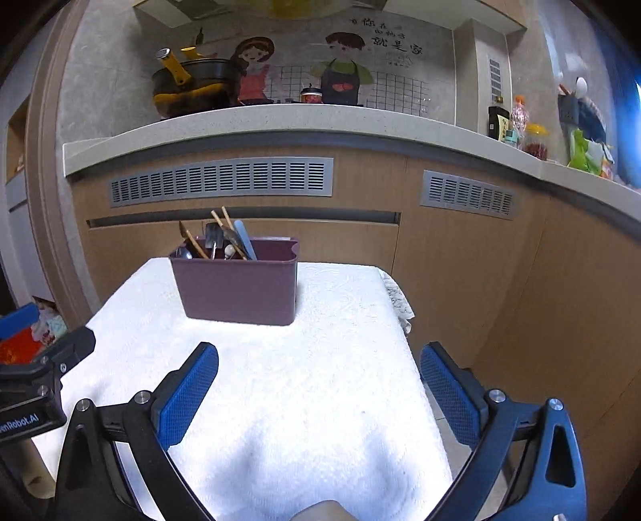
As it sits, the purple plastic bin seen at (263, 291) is 10.2 cm tall.
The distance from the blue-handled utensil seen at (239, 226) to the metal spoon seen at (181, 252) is 9.9 cm.
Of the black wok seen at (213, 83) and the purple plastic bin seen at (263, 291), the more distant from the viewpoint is the black wok.
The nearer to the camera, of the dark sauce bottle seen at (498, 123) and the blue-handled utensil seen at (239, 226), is the blue-handled utensil.
